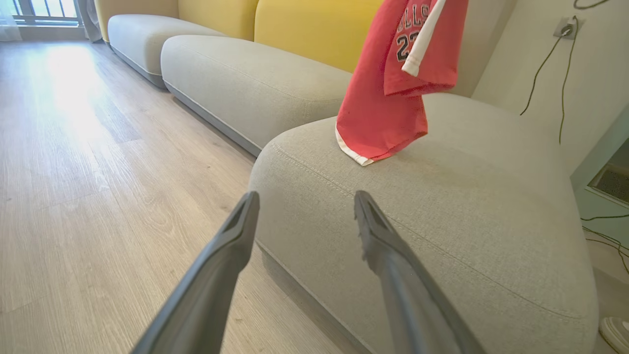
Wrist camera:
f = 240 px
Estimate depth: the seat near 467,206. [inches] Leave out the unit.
13.1
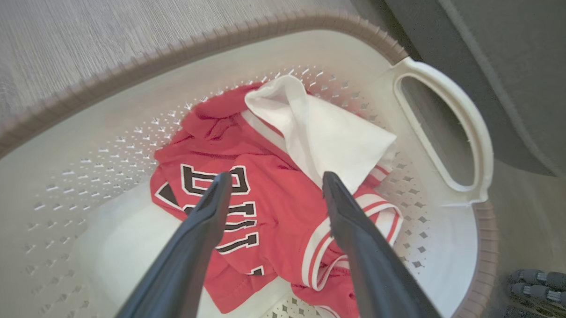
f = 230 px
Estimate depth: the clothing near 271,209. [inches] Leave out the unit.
7.8
